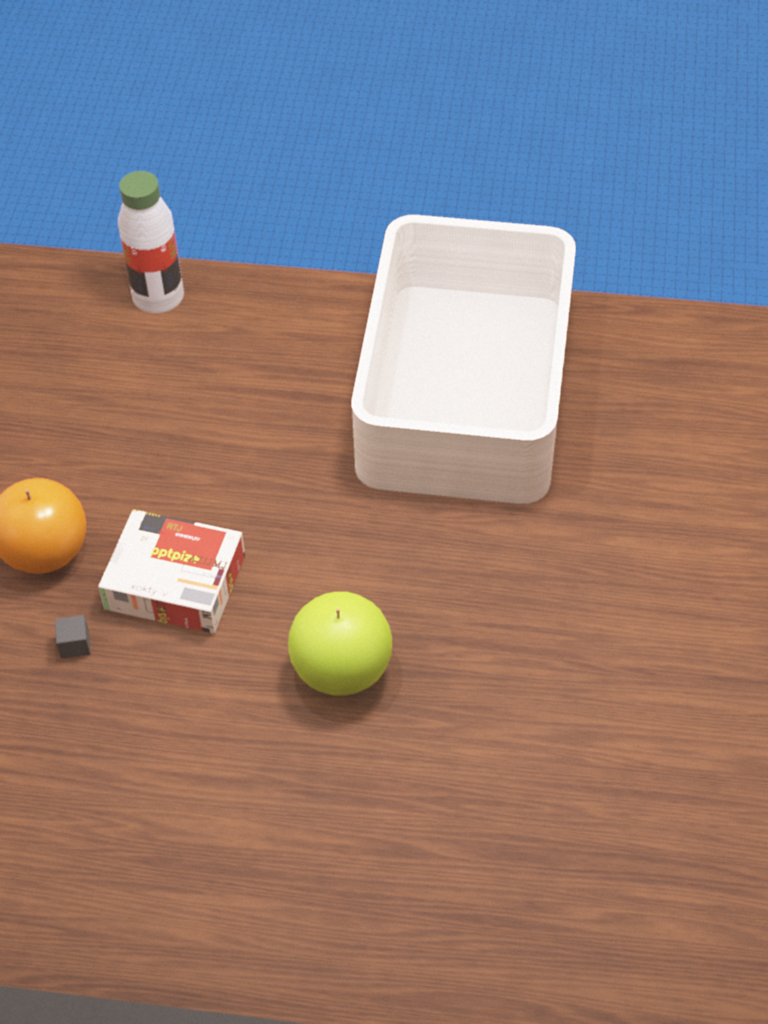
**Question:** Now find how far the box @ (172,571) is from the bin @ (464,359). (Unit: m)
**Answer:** 0.31

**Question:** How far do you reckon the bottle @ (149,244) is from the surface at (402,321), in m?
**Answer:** 0.21

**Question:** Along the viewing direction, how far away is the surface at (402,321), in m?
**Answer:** 1.40

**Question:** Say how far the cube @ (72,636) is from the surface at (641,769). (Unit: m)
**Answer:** 0.40

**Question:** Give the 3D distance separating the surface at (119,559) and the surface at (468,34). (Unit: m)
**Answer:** 2.07

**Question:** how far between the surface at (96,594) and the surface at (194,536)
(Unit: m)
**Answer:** 0.08

